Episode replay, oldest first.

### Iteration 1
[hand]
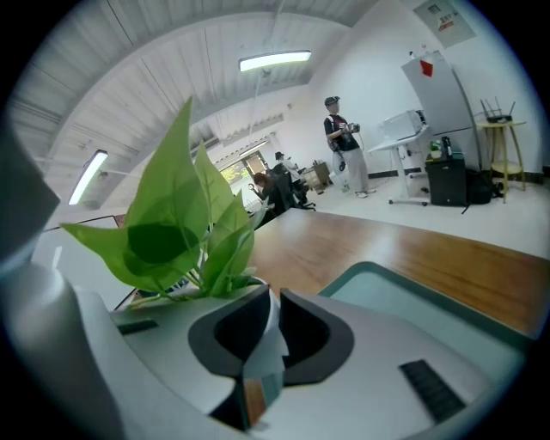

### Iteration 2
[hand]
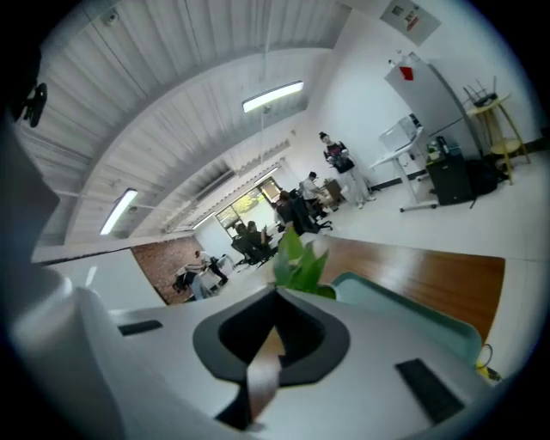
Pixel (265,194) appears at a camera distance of 5.13 m.
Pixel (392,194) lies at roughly 2.06 m from the camera.
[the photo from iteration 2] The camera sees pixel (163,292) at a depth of 2.54 m.
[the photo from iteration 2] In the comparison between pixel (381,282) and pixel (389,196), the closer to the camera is pixel (381,282).
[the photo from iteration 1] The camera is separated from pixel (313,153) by 4.16 m.
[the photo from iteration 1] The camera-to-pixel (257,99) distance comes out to 2.39 m.
